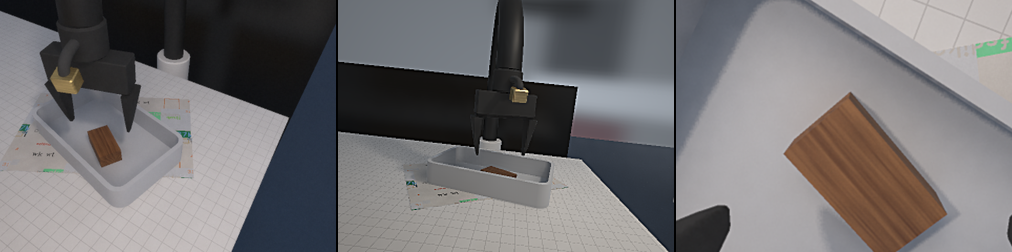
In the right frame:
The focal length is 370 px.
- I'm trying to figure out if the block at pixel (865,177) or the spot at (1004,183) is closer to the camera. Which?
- the block at pixel (865,177)
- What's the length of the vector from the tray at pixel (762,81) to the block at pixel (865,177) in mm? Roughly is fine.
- 72 mm
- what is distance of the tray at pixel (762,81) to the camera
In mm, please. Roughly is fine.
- 187 mm
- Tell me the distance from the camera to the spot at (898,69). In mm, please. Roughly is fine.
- 183 mm
